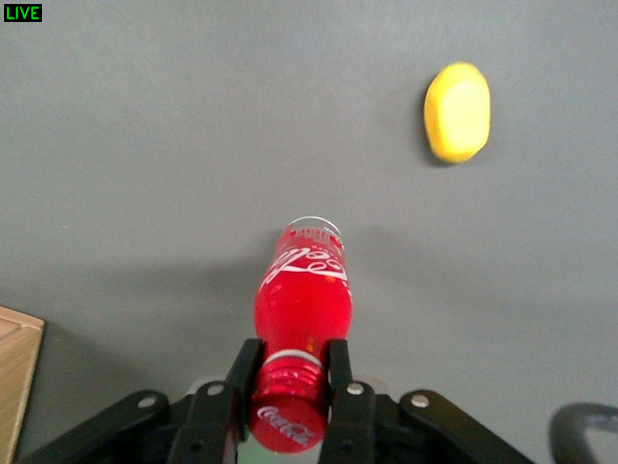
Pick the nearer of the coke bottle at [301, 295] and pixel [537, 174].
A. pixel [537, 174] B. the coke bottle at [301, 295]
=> B. the coke bottle at [301, 295]
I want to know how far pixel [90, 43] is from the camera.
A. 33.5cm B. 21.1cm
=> A. 33.5cm
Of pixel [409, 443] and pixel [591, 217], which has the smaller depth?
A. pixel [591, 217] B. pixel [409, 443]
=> B. pixel [409, 443]
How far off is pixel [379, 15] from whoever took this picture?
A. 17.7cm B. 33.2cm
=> B. 33.2cm
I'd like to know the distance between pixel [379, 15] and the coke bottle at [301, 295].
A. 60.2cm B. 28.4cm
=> B. 28.4cm
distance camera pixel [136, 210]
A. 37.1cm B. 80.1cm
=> A. 37.1cm
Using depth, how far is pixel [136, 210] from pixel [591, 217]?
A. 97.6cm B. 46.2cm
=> B. 46.2cm
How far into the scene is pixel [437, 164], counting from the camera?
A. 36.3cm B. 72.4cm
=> A. 36.3cm
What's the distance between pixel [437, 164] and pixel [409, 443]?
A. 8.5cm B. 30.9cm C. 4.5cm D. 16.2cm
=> B. 30.9cm
